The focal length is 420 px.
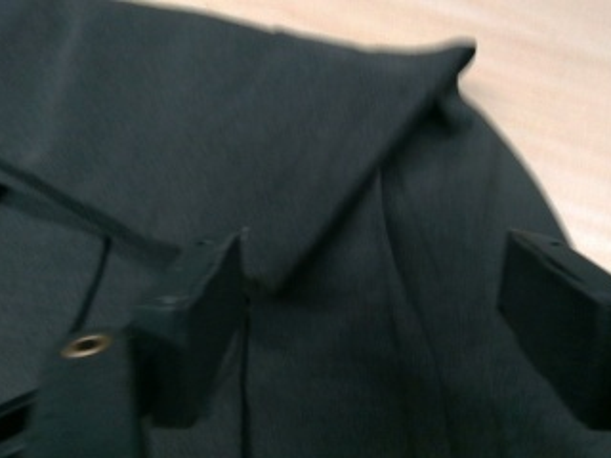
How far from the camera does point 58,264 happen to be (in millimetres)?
189

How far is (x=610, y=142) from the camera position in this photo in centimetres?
19.0

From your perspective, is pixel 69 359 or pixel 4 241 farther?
pixel 4 241

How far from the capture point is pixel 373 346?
0.161m

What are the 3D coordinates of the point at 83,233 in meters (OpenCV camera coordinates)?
(-0.100, 0.002, 0.194)

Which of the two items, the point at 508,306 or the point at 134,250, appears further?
the point at 134,250

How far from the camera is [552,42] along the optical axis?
21.9cm

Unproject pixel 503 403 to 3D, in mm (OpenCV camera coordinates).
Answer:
(71, 63, 143)

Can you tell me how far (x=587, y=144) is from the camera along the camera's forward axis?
7.52 inches

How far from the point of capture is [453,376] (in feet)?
0.497

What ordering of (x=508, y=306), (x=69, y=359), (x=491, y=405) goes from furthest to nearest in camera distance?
(x=491, y=405) > (x=508, y=306) > (x=69, y=359)

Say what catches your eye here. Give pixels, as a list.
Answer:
- cloth (168, 123)

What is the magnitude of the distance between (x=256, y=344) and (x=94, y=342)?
105 mm

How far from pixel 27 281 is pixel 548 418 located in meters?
0.214

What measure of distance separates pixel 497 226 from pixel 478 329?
0.151 ft

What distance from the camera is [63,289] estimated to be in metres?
0.184

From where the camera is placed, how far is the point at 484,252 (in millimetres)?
170

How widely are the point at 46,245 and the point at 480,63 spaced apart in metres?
0.232
